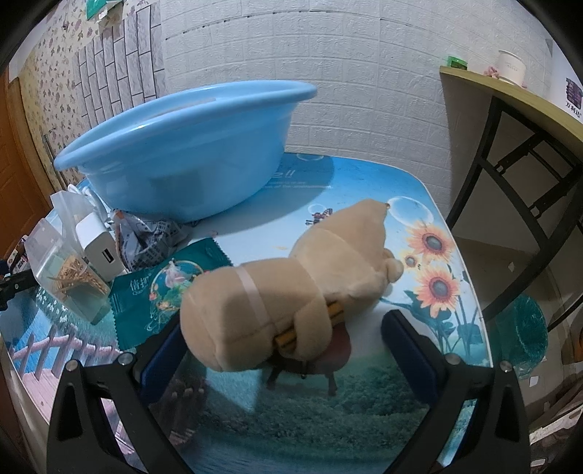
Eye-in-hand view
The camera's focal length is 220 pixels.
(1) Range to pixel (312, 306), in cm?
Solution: That's 8.1 centimetres.
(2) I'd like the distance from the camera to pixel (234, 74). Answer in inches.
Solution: Maybe 20.9 inches.
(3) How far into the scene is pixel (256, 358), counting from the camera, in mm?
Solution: 76 millimetres.
